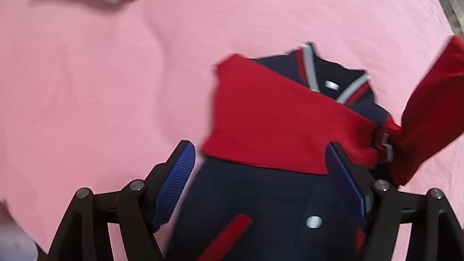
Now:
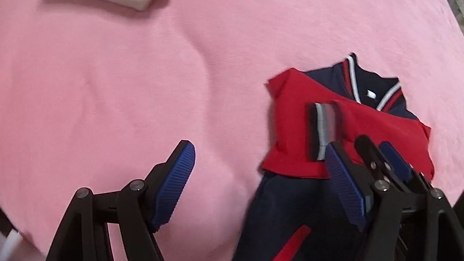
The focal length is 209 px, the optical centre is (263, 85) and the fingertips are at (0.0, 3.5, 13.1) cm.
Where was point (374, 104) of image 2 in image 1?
[333, 94]
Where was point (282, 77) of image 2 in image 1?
[227, 63]
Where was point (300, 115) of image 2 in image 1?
[243, 100]
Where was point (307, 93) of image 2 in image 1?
[253, 79]
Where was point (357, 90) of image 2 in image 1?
[315, 80]
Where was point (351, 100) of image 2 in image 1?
[306, 88]
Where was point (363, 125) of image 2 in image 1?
[319, 116]
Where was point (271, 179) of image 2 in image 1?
[207, 162]
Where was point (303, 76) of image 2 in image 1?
[251, 63]
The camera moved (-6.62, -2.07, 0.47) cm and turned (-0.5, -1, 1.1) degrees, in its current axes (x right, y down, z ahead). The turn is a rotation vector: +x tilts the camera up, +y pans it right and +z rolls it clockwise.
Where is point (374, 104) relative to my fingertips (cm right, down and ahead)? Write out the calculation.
In image 1: (333, 94)
Lens distortion: too large to triangulate
Depth by eye ≈ 30.6 cm
Right of the camera ≈ 18.0 cm
Down from the camera ≈ 3.0 cm
From the fingertips = (right, down, depth) − fingertips = (18.0, 3.0, 30.6) − (0.0, 3.5, 13.1) = (18.0, -0.5, 17.5) cm
If I closed now, would that point be between the fingertips? no
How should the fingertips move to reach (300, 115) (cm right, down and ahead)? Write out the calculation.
In image 1: (243, 100)
Lens distortion: small
With the camera's turn undone = (243, 100) rotated by (0.5, 1, -1.1) degrees = (247, 98)
Disparity in x = 247 − 300 = -53 px
Pixels from centre = 247 − 263 = -16 px
Depth = (focal length × move right − pixels from centre × move ahead) / disparity = (209 × (-6.62) − (-16) × 0.47) / (-53) = (-1383.58 − (-7.52)) / (-53) = -1376.06 / (-53) = 26.0 cm
Right of the camera ≈ 4.7 cm
Down from the camera ≈ 3.8 cm
From the fingertips = (right, down, depth) − fingertips = (4.7, 3.8, 26.0) − (0.0, 3.5, 13.1) = (4.7, 0.3, 12.9) cm
If I closed now, would that point be between the fingertips? no
